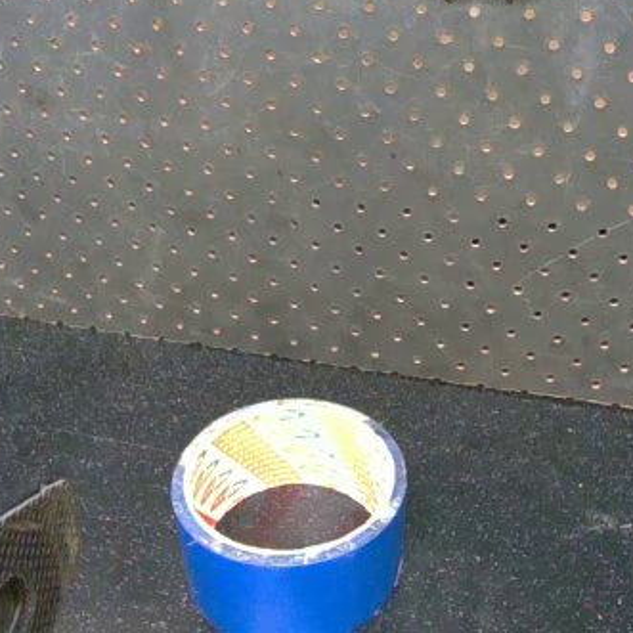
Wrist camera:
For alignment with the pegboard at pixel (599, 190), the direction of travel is right.
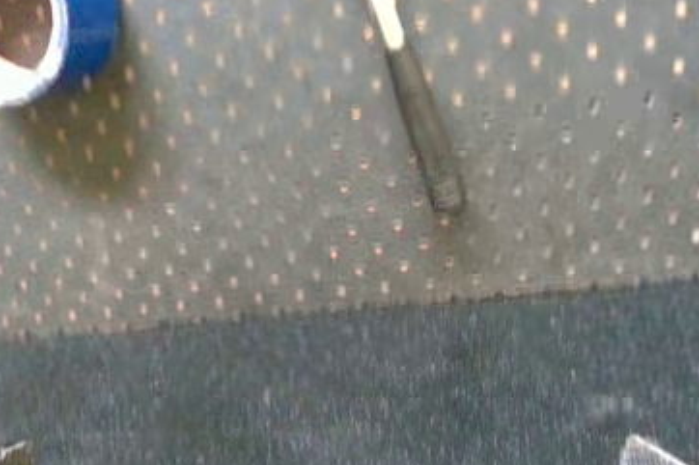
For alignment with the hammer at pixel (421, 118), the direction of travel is right.
